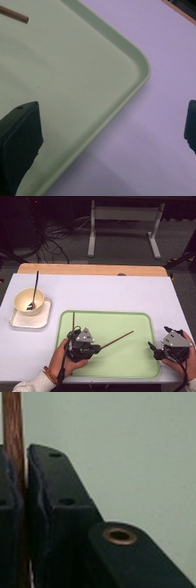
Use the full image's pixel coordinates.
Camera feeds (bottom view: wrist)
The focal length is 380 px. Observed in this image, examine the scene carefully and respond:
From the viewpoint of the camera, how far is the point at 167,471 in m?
0.179

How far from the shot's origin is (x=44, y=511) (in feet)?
0.278

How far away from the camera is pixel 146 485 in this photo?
0.172 m

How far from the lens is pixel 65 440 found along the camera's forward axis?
16.7 cm

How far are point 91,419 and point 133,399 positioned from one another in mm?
27

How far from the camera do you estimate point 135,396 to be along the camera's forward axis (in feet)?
0.635

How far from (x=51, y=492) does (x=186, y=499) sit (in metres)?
0.101

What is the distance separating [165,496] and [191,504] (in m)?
0.012

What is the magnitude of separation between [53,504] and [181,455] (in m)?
0.115

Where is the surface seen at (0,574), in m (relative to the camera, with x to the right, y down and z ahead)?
(-0.021, 0.019, 0.081)

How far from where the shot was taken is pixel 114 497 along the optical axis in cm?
16.3

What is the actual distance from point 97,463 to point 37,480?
0.251 ft

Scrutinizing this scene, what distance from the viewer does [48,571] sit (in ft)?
0.276

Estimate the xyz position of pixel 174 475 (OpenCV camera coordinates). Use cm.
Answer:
(3.1, -0.6, 18.0)

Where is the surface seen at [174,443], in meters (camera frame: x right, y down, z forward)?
(0.033, -0.021, 0.189)

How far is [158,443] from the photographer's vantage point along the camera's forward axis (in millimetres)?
185

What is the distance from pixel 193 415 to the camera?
7.94 inches

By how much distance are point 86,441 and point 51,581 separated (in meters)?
0.095
